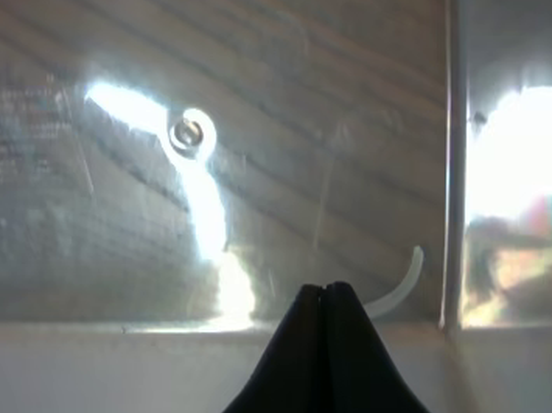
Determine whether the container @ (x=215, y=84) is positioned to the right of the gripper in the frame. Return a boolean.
False
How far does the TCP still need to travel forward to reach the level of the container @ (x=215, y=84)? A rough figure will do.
Roughly 0.09 meters.
